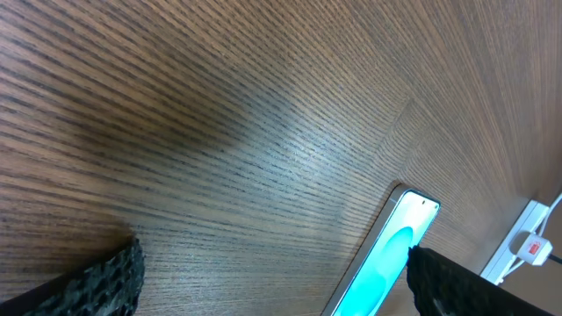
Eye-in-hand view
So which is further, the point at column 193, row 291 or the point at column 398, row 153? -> the point at column 398, row 153
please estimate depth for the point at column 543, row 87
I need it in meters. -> 0.29 metres
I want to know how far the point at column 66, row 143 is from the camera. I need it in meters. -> 0.07 metres
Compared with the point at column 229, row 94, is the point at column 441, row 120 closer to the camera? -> no
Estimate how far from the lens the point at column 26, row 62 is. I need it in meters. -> 0.06 metres
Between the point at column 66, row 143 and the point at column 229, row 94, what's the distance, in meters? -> 0.05 metres
